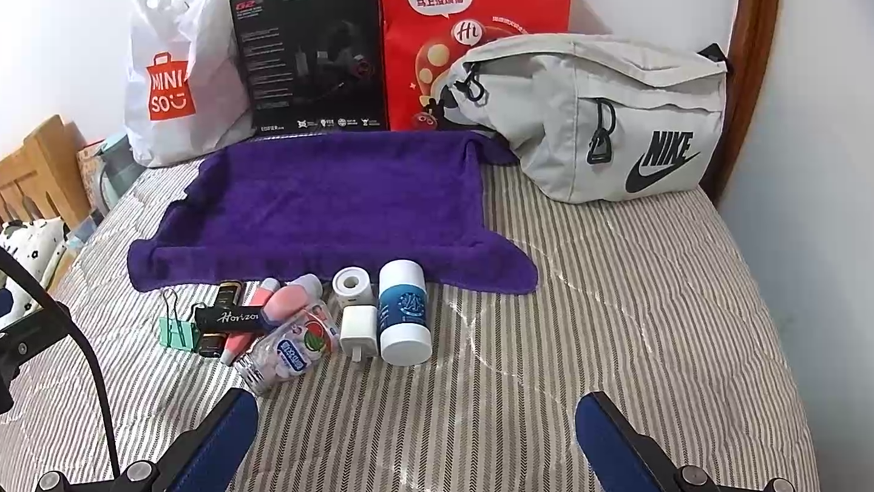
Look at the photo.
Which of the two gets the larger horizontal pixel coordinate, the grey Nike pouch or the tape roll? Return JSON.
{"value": "the grey Nike pouch"}
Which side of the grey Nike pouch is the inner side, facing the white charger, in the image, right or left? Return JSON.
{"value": "left"}
